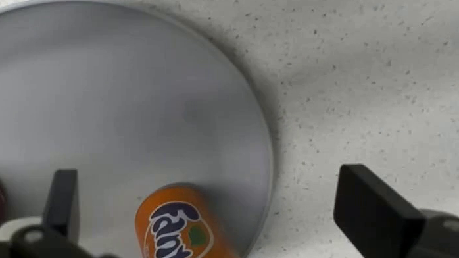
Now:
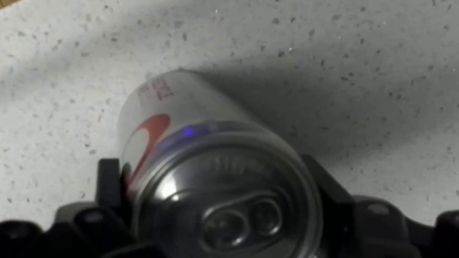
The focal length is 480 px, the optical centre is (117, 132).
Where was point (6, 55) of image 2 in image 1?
out of view
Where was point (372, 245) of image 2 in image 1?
on the gripper
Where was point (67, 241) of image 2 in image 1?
on the gripper
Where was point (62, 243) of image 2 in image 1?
on the gripper
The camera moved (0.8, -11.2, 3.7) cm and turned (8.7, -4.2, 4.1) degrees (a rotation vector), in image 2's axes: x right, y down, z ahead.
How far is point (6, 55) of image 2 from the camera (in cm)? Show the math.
Same point in image 1: out of view, so can't triangulate
Depth ≈ 22.2 cm
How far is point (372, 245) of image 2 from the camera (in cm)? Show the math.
Same point in image 1: it moves with the camera, so can't triangulate
Depth ≈ 10.0 cm
